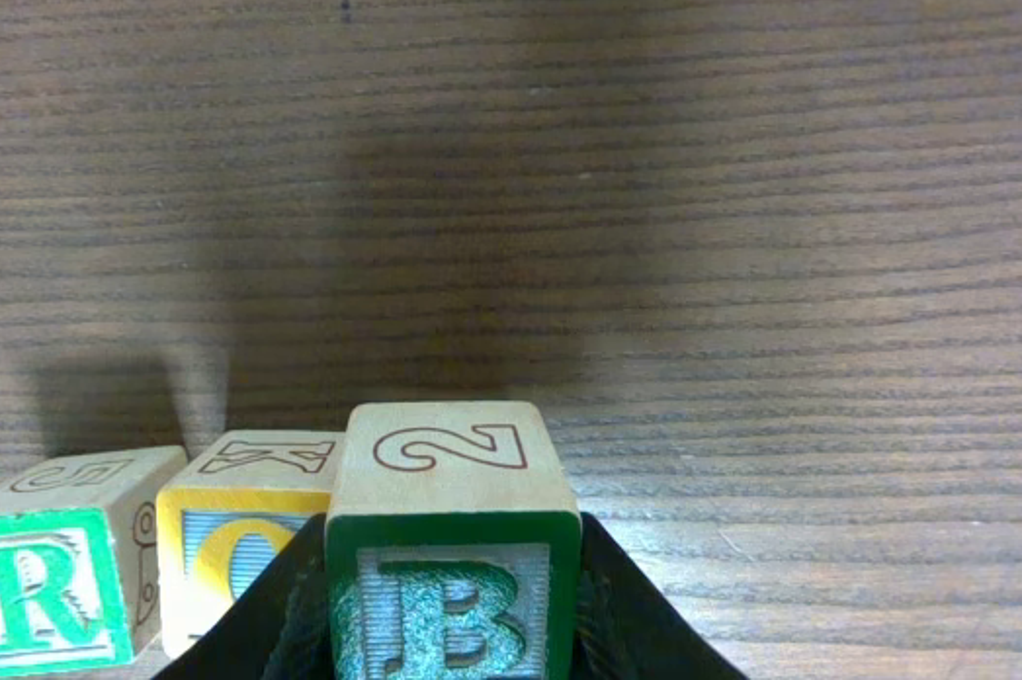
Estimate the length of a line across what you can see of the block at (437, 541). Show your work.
True size ≈ 2.9 cm
Edge pixels: (327, 541), (579, 541)
Size in pixels = 579 - 327 = 252 px
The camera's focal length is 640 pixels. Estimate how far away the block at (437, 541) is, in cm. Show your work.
Distance = focal length · true size / size in pixels = 640 · 2.9 / 252 = 7.4 cm
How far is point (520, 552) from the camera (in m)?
0.074
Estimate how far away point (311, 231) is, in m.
0.121
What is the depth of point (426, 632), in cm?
7.6
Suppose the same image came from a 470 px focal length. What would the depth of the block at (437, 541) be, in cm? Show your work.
Distance = focal length · true size / size in pixels = 470 · 2.9 / 252 = 5.4 cm
